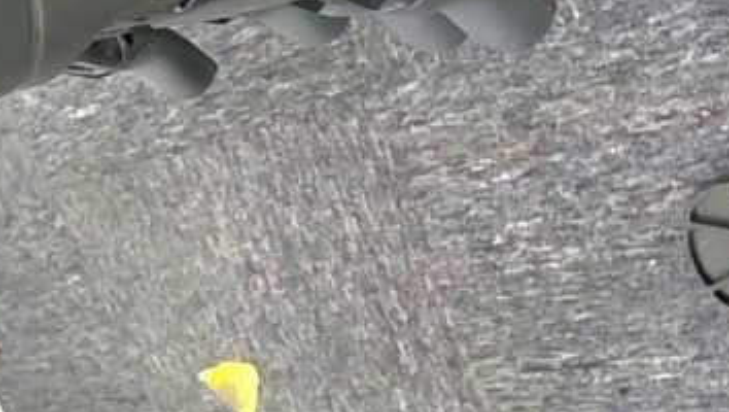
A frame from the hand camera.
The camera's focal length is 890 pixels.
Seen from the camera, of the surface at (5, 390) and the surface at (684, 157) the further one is the surface at (5, 390).
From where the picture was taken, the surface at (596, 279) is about 0.55 metres away.
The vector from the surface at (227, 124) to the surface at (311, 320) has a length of 0.16 metres.
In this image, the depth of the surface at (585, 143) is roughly 0.52 metres.
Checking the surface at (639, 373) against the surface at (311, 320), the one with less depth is the surface at (639, 373).
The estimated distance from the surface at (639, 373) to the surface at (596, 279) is 0.07 metres.
